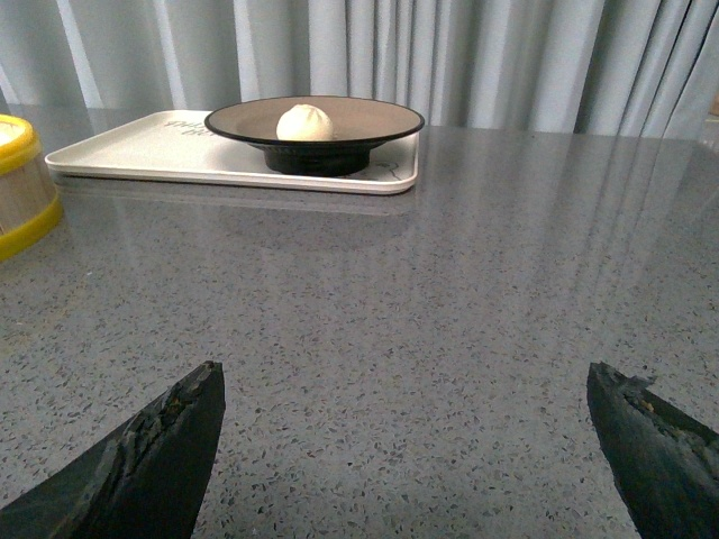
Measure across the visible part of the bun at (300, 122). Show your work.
Actual size ≈ 5.4 cm
Opposite edges: (278, 122), (333, 122)
Size in the image = 333 - 278 = 55 px
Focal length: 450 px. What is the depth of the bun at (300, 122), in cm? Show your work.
Distance = focal length × actual size / size in the image = 450 × 5.4 / 55 = 44.2 cm
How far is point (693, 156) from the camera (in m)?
0.538
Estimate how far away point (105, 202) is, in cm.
39.1
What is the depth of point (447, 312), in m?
0.252
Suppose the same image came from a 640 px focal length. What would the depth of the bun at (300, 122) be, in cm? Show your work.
Distance = focal length × actual size / size in the image = 640 × 5.4 / 55 = 62.8 cm
